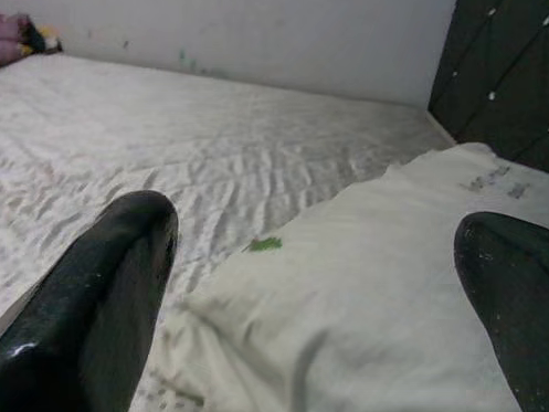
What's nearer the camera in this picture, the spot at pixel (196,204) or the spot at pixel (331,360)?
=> spot at pixel (331,360)
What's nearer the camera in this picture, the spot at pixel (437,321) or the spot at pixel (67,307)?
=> spot at pixel (67,307)
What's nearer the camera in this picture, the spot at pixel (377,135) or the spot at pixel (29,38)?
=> spot at pixel (377,135)
